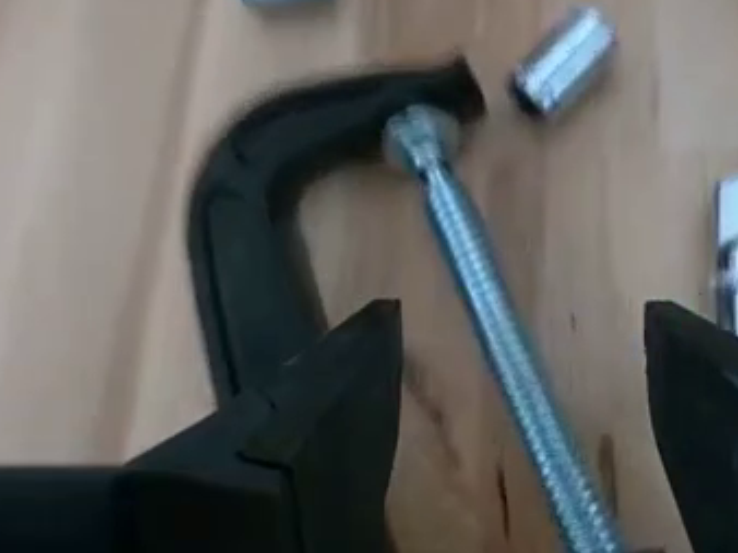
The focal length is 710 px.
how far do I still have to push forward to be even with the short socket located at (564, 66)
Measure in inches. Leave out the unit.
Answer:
3.0
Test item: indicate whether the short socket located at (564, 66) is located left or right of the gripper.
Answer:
right
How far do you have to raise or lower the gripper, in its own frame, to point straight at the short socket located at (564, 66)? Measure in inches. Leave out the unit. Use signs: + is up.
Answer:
1.0
